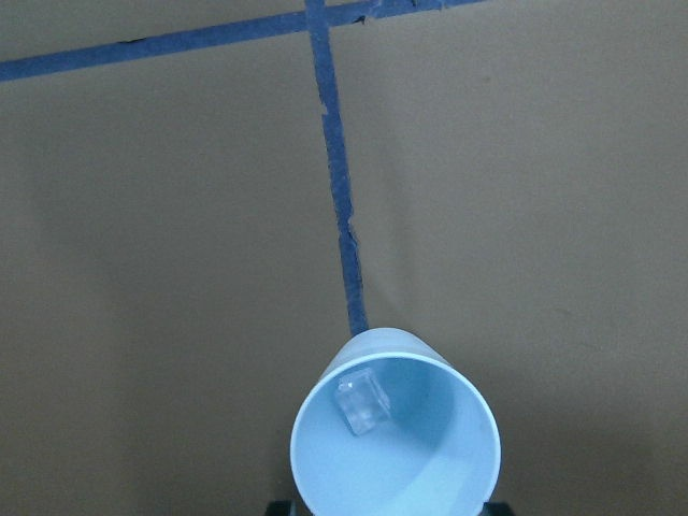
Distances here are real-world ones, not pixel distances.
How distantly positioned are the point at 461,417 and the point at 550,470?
87mm

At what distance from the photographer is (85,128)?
260mm

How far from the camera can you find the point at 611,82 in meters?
0.245

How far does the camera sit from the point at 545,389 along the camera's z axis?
0.261m

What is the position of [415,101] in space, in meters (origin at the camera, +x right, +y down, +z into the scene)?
(0.035, -0.078, 0.250)

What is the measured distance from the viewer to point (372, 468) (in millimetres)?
232

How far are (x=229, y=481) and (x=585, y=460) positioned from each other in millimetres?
193

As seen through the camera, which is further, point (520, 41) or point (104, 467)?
point (104, 467)

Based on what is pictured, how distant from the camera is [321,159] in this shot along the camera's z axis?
0.255 metres

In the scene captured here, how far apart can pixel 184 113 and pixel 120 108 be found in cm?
3.4

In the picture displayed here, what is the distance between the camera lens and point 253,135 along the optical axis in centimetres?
25.6

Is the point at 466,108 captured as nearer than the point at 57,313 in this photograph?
Yes

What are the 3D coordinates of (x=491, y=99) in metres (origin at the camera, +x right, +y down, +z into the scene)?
(0.073, -0.078, 0.248)

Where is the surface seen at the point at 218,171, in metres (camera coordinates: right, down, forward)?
(-0.066, -0.044, 0.259)

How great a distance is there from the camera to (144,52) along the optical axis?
25.4 centimetres

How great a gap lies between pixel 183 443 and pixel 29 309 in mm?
112

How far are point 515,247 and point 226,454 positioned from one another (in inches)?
7.53

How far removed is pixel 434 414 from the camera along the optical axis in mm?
249

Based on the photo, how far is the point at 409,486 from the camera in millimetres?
220

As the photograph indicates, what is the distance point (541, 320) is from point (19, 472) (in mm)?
301
